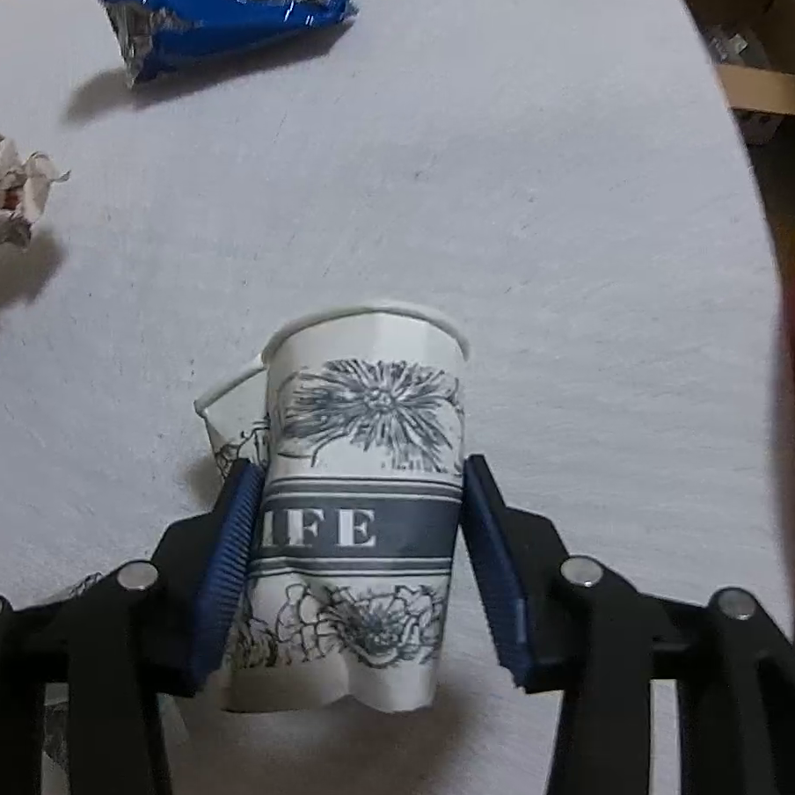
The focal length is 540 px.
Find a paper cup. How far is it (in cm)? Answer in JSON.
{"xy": [361, 506], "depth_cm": 9.5}
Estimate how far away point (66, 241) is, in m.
0.207
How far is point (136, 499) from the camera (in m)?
0.165
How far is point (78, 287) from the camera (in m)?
0.198
